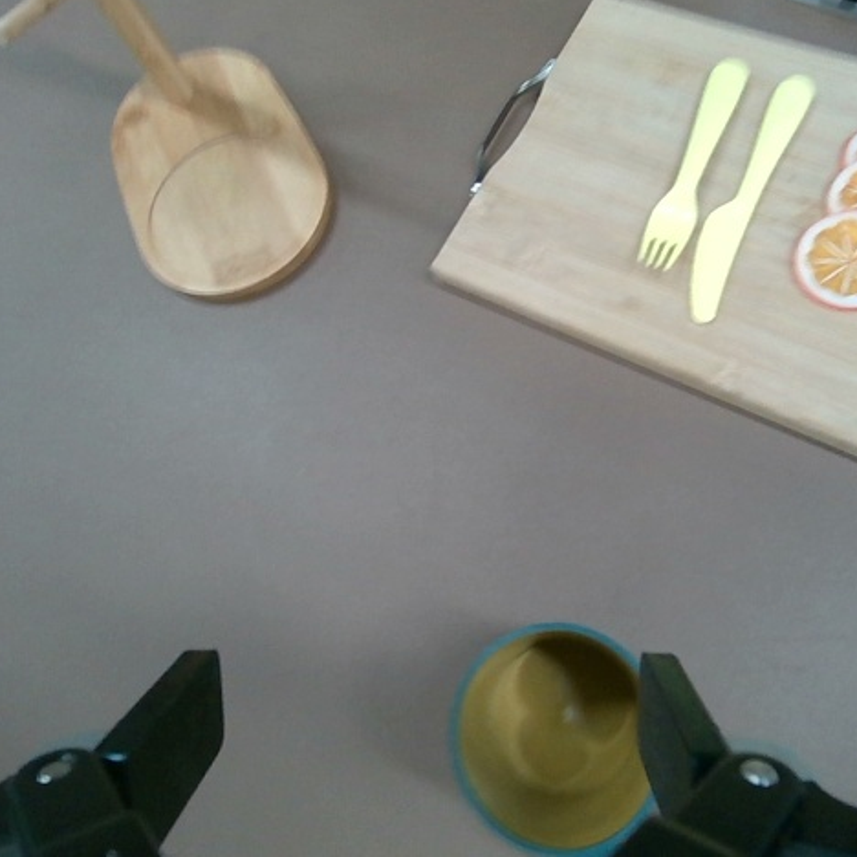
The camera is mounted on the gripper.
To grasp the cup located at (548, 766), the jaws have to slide right.
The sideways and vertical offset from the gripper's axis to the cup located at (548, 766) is 4.3cm right and 10.0cm down.
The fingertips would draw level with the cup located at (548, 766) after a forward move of 13.9cm.
